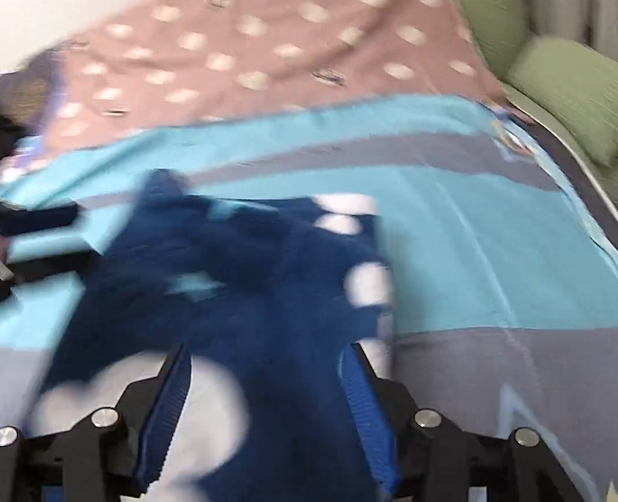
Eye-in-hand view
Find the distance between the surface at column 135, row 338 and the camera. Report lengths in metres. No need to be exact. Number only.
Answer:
0.16
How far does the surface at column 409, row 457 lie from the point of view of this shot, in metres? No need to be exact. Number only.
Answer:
0.07
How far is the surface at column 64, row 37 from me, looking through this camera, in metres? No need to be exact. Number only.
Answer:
0.99
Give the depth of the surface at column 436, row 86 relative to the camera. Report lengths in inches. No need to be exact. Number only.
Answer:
32
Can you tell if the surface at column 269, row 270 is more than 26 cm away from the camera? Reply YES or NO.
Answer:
NO
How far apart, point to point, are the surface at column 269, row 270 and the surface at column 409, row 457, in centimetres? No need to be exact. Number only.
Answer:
14
